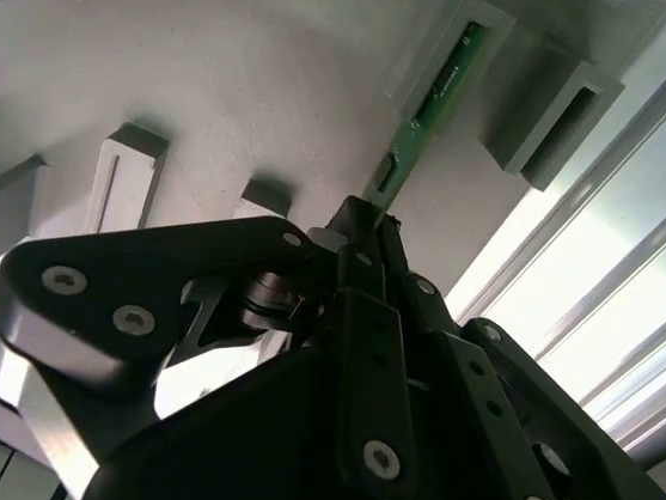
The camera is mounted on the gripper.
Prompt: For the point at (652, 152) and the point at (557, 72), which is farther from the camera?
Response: The point at (652, 152)

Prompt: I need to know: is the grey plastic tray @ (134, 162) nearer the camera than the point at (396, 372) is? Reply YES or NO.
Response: NO

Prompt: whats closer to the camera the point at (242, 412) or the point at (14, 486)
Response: The point at (242, 412)

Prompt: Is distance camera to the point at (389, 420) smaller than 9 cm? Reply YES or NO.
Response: YES

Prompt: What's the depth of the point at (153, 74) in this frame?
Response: Roughly 15.2 cm

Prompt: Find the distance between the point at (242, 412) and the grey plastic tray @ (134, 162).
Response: Roughly 11.4 cm

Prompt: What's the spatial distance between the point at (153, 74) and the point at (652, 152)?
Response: Roughly 17.2 cm

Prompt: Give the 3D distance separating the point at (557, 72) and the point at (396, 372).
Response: Roughly 10.2 cm

